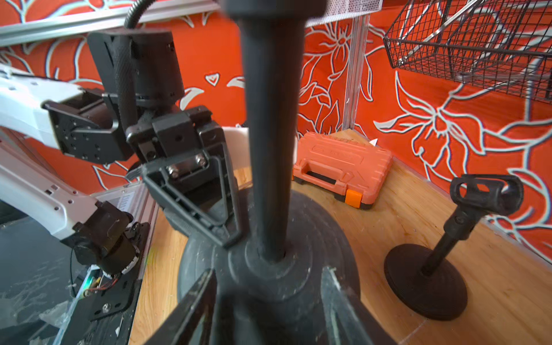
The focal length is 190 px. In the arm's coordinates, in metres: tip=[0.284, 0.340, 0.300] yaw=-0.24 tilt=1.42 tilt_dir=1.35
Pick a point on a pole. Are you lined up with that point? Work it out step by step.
Pole: at (268, 134)
Going straight down, the gripper lands at: (271, 278)
Offset right in the picture ≈ 0.006 m
Offset up in the picture ≈ 0.002 m
Picture right, in the arm's axes = (cos(yaw), sin(yaw)) = (cos(-0.24), sin(-0.24)) = (0.971, -0.238)
Picture up, in the arm's axes = (-sin(yaw), cos(yaw)) = (0.238, 0.971)
Move = offset right * picture right + offset up * picture up = 0.006 * (0.971, -0.238) + 0.002 * (0.238, 0.971) = (0.006, 0.001) m
Target = tip + move = (0.284, 0.340) + (0.006, 0.001) = (0.290, 0.341) m
Distance to move = sqrt(0.006^2 + 0.001^2) = 0.006 m
Lined up (within 0.02 m)? 0.006 < 0.02, so yes
